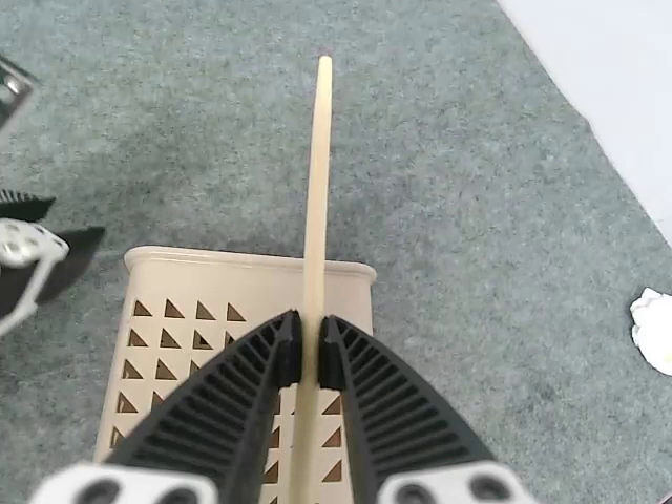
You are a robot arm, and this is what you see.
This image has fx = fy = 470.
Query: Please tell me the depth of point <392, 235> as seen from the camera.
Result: 37.1 centimetres or so.
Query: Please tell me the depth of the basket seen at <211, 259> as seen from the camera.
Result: 25.2 centimetres or so.
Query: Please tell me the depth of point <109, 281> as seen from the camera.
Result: 30.9 centimetres or so.
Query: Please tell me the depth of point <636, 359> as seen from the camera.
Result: 38.0 centimetres or so.
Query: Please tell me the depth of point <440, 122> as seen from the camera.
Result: 42.9 centimetres or so.
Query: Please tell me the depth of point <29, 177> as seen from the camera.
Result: 32.5 centimetres or so.
